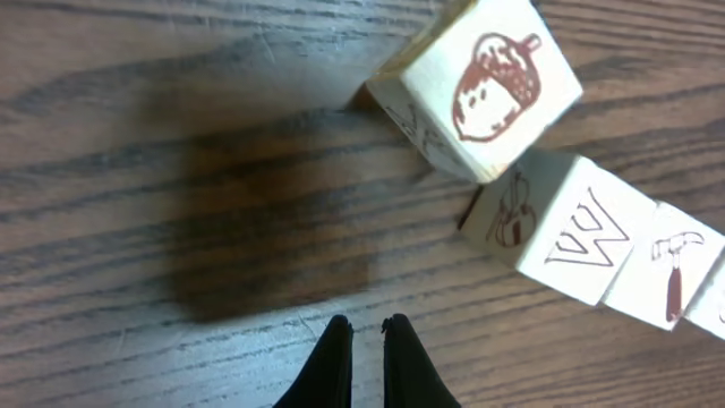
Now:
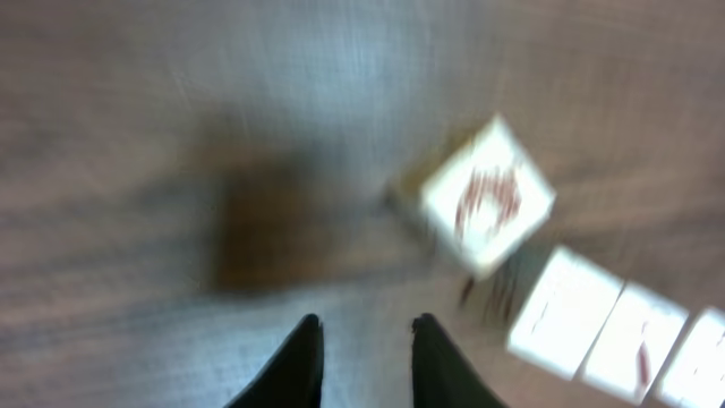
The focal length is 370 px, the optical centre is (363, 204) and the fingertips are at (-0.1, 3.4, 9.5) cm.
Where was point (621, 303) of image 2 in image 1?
[652, 225]
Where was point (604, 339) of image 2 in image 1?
[631, 265]
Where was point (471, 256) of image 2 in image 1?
[474, 162]
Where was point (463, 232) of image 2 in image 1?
[462, 132]
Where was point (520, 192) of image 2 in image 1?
[538, 74]
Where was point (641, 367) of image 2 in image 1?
[673, 294]
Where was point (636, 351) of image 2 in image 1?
[668, 277]
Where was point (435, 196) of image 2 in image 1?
[424, 85]
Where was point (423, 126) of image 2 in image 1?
[407, 11]
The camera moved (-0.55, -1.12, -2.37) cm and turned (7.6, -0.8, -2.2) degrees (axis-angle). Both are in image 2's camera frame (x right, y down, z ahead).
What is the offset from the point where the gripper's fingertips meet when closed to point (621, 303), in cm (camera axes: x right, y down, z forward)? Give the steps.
Same point in image 1: (652, 225)
Lens distortion: small
Without the rotation = (652, 225) rotated by (-7.6, 0.8, 2.2) degrees = (664, 287)
Shift in x = 664 - 621 = 43 px
Pixels from centre = 664 - 363 = 301 px
Depth = (focal length × move right - pixels from centre × move ahead) / shift = (370 × (-0.55) - 301 × (-2.37)) / 43 = (-203.5 - (-713.37)) / 43 = 509.87 / 43 = 11.9 cm
Right of the camera = (x - centre x) × depth / focal length = (621 - 363) × 11.9 / 370 = 8.3 cm
Down from the camera = (y - centre y) × depth / focal length = (303 - 204) × 11.9 / 370 = 3.2 cm
From the fingertips = (right, down, depth) - fingertips = (8.3, 3.2, 11.9) - (-0.1, 3.4, 9.5) = (8.4, -0.2, 2.4) cm
Is that point where the fingertips would close? no
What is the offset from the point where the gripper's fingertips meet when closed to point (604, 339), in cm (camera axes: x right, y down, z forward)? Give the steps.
Same point in image 1: (631, 265)
Lens distortion: small
Without the rotation = (631, 265) rotated by (-7.6, 0.8, 2.2) degrees = (645, 329)
Shift in x = 645 - 604 = 41 px
Pixels from centre = 645 - 363 = 282 px
Depth = (focal length × move right - pixels from centre × move ahead) / shift = (370 × (-0.55) - 282 × (-2.37)) / 41 = (-203.5 - (-668.34)) / 41 = 464.84 / 41 = 11.3 cm
Right of the camera ≈ 7.5 cm
Down from the camera ≈ 4.2 cm
From the fingertips = (right, down, depth) - fingertips = (7.5, 4.2, 11.3) - (-0.1, 3.4, 9.5) = (7.6, 0.8, 1.8) cm
Is that point where the fingertips would close? no
